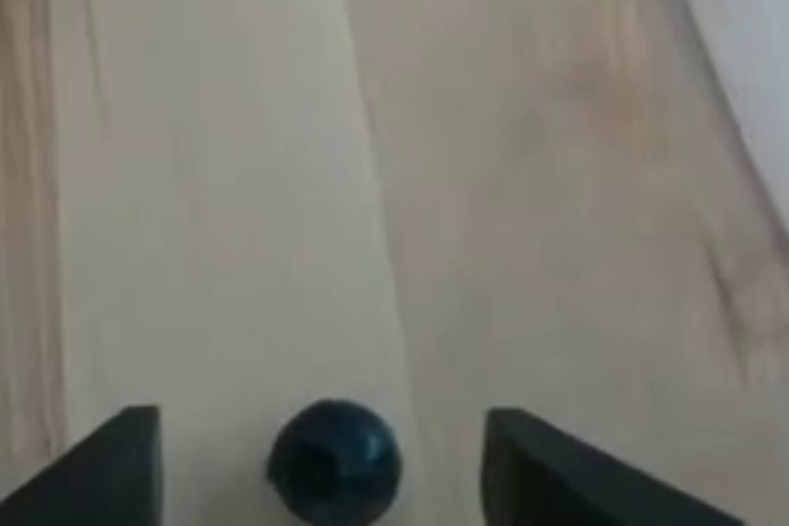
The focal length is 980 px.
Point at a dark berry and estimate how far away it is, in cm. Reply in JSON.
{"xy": [333, 467], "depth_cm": 11.4}
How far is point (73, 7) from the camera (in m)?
0.146
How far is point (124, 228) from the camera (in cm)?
13.3
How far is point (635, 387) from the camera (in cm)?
12.8
